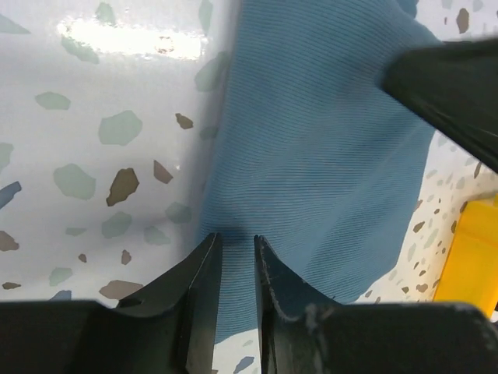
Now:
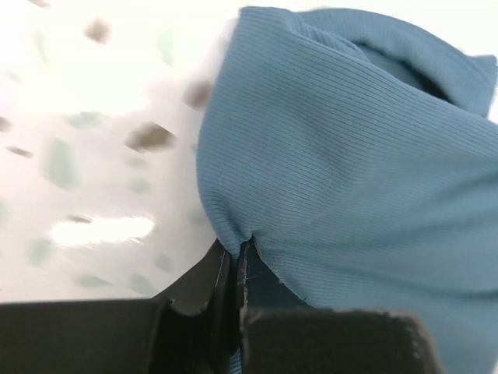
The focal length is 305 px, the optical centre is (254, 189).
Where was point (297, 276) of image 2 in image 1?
[252, 27]
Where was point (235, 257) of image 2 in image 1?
on the gripper
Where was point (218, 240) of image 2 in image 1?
on the gripper
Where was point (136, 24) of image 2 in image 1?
out of view
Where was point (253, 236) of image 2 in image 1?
moved
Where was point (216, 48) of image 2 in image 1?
out of view
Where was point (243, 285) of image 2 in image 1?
on the gripper
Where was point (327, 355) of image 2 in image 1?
on the gripper
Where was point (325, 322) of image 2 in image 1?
on the gripper
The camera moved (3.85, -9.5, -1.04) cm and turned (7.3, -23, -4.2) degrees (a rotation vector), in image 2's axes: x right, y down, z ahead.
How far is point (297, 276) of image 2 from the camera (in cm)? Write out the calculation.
Match in image 1: (252, 27)
Lens distortion: small
Corrected for the turn = (252, 27) rotated by (-7.3, 23, 4.2) degrees = (389, 67)
Shift in y = 67 - 276 = -209 px
Pixels from centre = 67 - 189 = -122 px
Depth = (focal length · move down - pixels from centre · move ahead) / shift = (305 · (-9.5) - (-122) · (-1.04)) / (-209) = (-2897.5 - 126.88) / (-209) = -3024.38 / (-209) = 14.5 cm
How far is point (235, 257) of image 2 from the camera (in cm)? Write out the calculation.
Match in image 1: it moves with the camera, so can't triangulate
Depth by eye ≈ 10.9 cm
